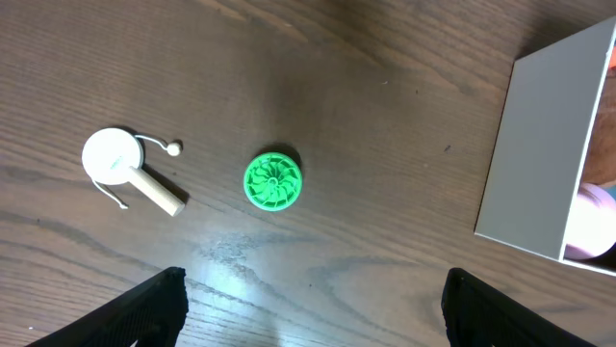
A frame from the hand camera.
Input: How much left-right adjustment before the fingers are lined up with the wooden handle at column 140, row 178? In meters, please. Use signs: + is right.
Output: -0.150
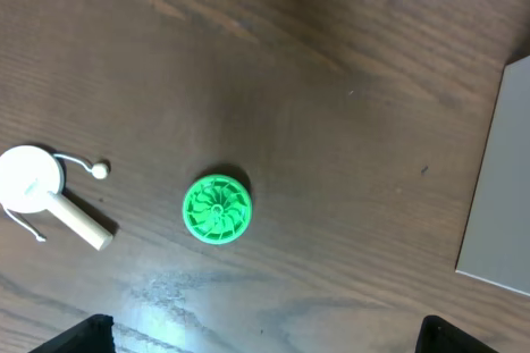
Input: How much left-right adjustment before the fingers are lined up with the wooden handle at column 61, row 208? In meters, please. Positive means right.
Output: -0.148
